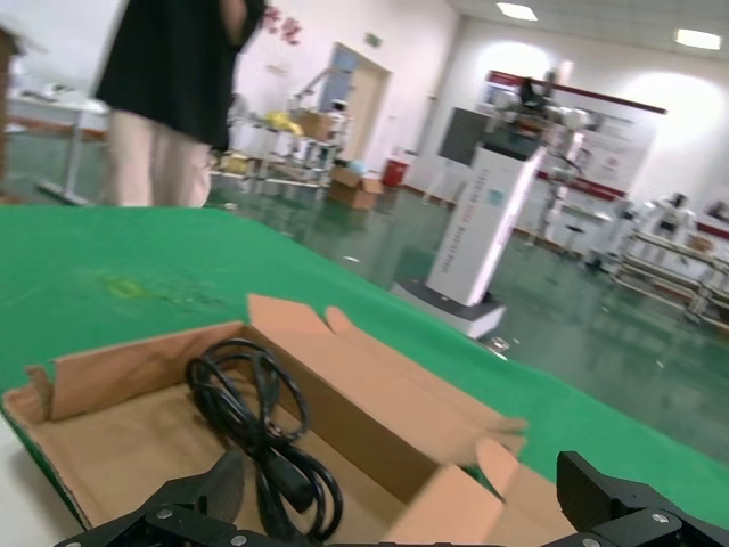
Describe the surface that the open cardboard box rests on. The box rests on a table with a bright green covering.
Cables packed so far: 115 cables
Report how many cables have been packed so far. So far, 115 cables have been packed.
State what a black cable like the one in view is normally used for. It is normally used to carry electrical power to a device.
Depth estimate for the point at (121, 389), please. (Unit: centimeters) 35.9 centimeters
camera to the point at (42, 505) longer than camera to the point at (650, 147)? no
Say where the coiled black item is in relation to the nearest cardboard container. The coiled black cable is inside the open cardboard box.
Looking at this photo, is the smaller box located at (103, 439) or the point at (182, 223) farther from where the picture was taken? the point at (182, 223)
